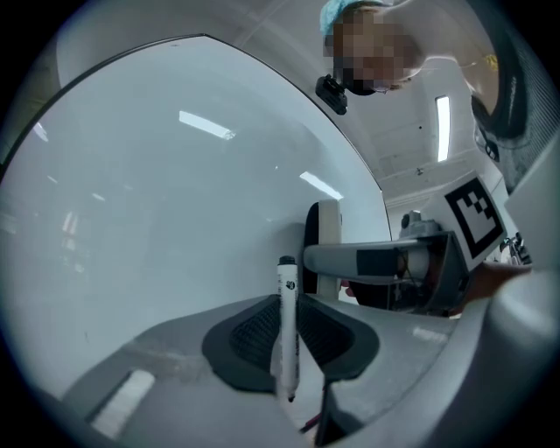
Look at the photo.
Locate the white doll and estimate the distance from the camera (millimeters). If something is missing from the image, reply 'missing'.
missing
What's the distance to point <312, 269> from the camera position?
121 mm
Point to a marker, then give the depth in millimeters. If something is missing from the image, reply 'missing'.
<286, 325>, 96 mm
